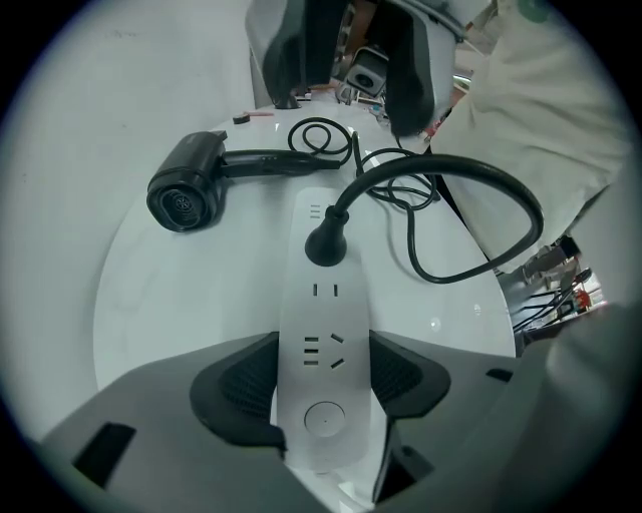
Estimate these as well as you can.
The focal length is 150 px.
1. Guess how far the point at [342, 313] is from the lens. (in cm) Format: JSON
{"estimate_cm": 8.4}
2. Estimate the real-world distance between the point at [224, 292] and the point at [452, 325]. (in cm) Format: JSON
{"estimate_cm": 22.0}
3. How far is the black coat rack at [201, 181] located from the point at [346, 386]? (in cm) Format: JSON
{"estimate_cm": null}
